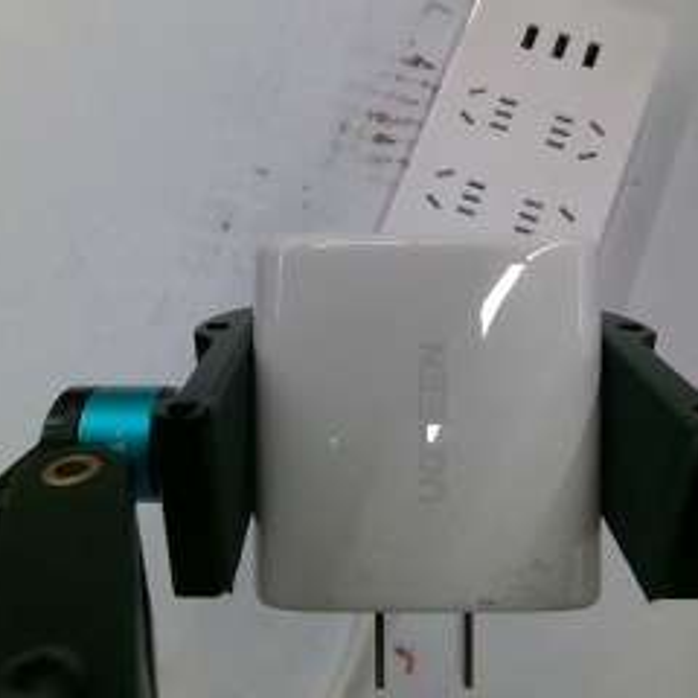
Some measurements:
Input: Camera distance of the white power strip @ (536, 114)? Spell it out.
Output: Twenty-seven centimetres.
